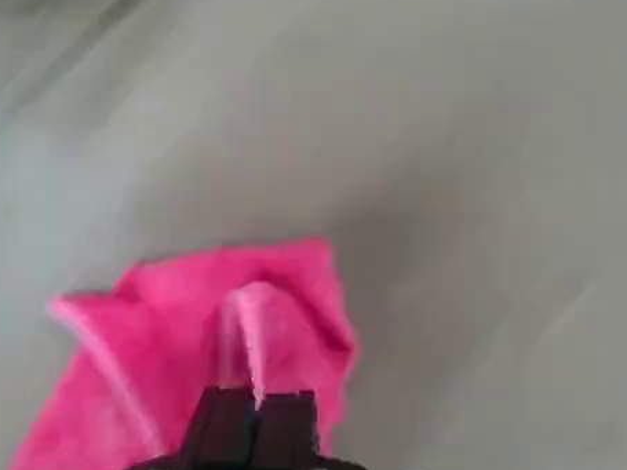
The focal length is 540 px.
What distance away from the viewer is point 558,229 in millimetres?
245

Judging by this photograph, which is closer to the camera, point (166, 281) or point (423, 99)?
point (166, 281)

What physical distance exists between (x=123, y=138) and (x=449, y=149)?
134mm

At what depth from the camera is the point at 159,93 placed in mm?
204

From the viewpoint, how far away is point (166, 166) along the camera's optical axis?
0.207 meters

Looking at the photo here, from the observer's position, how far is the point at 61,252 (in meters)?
0.203

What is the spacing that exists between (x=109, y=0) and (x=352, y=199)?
0.120 metres

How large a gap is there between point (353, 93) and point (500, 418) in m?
0.163

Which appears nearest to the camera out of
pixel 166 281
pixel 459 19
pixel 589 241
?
pixel 166 281

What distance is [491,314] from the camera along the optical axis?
0.243 metres

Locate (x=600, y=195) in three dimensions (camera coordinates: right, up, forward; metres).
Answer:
(0.130, 0.018, 0.248)

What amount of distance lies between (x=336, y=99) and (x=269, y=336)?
3.89 inches

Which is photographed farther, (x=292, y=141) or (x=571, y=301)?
(x=571, y=301)

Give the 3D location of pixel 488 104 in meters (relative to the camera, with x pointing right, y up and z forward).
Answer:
(0.074, 0.056, 0.232)

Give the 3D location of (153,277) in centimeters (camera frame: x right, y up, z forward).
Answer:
(-6.1, -1.6, 20.1)

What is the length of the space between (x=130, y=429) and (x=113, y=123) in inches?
4.68

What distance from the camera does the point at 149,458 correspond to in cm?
20.2

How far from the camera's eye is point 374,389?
0.235 m

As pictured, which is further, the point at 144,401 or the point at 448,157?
the point at 448,157

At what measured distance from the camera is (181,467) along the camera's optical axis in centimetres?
10.3

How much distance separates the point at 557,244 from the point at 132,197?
0.612ft

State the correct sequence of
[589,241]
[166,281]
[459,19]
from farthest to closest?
1. [589,241]
2. [459,19]
3. [166,281]

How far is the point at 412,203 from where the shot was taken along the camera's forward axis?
0.230m
